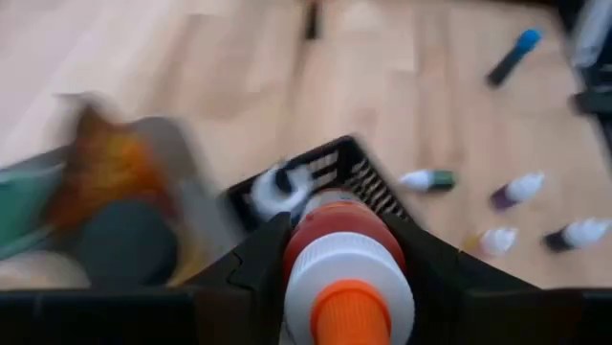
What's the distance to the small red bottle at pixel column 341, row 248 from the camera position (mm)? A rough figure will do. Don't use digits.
Sixty-nine millimetres
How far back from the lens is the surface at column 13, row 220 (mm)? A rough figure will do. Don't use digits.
One hundred forty-three millimetres
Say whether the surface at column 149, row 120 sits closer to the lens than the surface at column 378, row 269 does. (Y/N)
N
